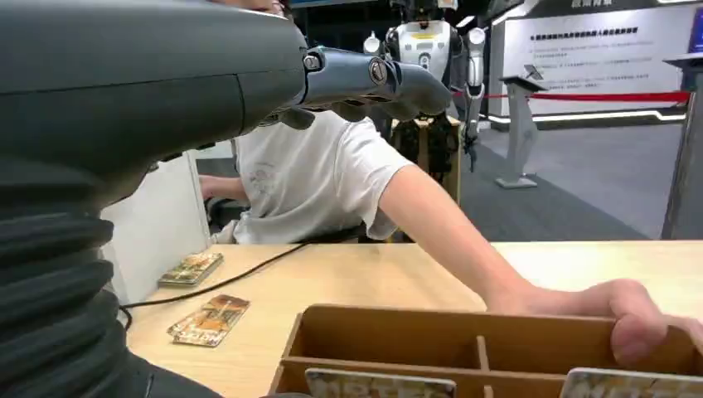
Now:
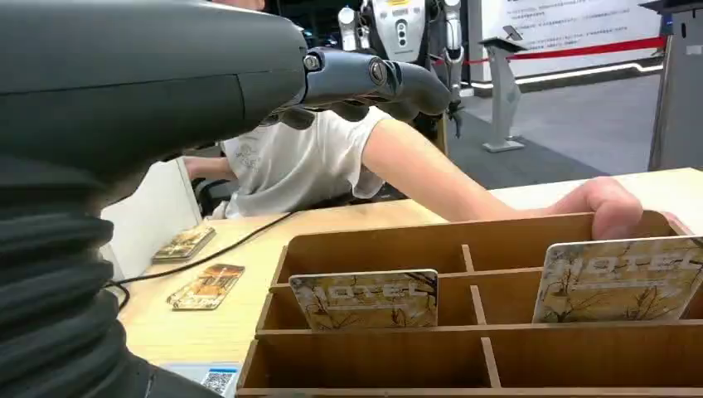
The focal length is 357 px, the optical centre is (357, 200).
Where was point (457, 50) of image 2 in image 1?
[477, 86]
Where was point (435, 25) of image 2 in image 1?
[458, 60]
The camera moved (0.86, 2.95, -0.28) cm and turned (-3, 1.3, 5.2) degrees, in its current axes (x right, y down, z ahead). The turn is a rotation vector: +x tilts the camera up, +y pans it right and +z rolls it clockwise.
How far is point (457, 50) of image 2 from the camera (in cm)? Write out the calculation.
Match in image 1: (477, 86)
Lens distortion: small
Corrected for the turn = (477, 86) rotated by (3, -1.3, -5.2) degrees = (458, 56)
Shift in y = 56 - 50 = 6 px, too small to triangulate
Depth by eye ≈ 163.3 cm
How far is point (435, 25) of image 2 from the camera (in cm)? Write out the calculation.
Match in image 1: (458, 60)
Lens distortion: small
Corrected for the turn = (458, 60) rotated by (3, -1.3, -5.2) degrees = (437, 30)
Shift in y = 30 - 25 = 5 px, too small to triangulate
Depth by eye ≈ 163.7 cm
